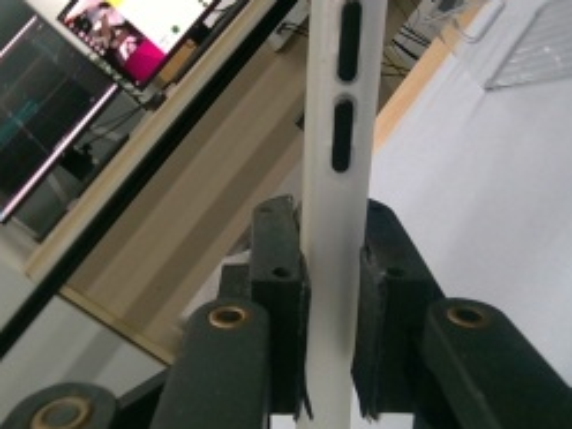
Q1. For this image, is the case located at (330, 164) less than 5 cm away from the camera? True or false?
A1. false

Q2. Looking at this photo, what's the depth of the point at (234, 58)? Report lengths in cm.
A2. Close to 110.5 cm.

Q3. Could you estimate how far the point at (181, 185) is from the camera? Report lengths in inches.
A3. Somewhere near 56.2 in.

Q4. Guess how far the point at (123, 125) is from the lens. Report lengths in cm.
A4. Estimated at 194.9 cm.

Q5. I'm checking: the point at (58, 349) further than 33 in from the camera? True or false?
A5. true

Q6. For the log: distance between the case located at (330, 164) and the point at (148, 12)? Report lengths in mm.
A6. roughly 1801 mm

